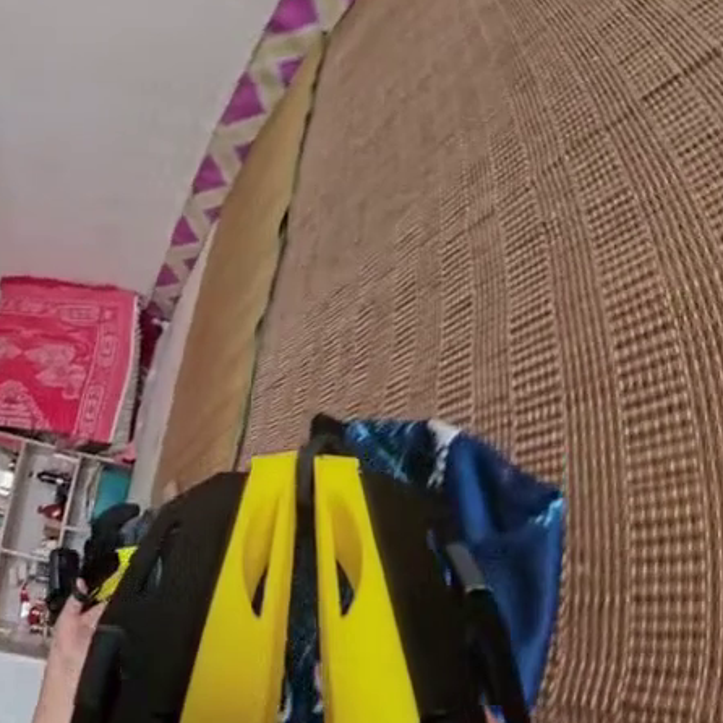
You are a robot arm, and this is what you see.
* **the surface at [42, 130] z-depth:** 1.65 meters
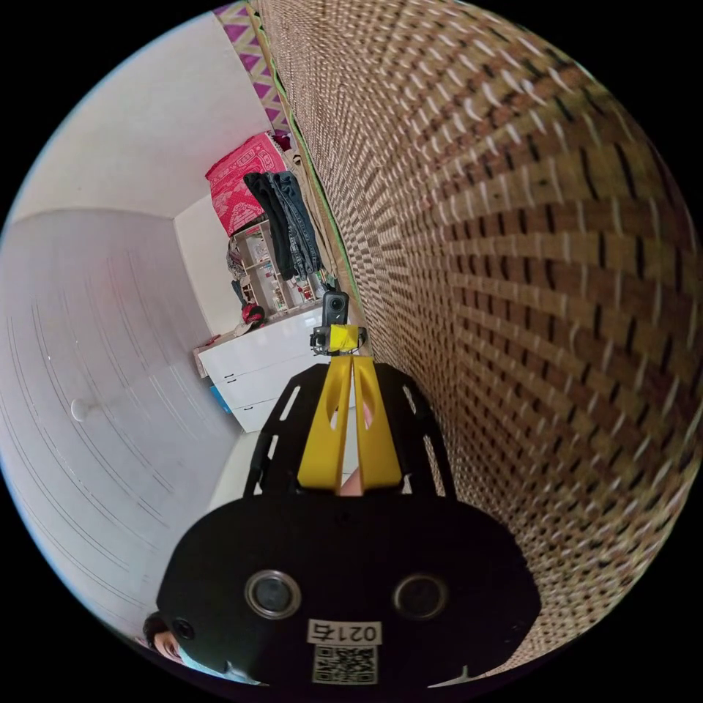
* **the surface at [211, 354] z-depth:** 2.36 meters
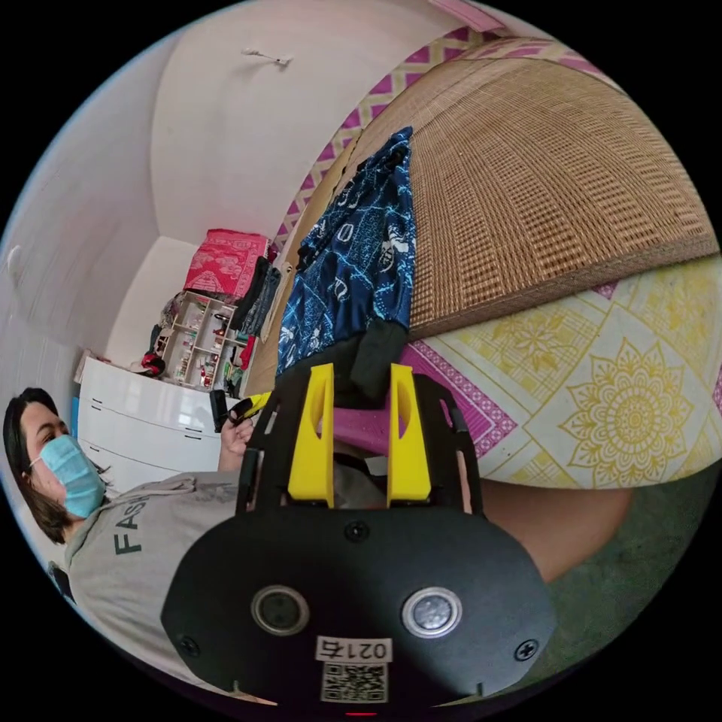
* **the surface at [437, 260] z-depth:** 0.24 meters
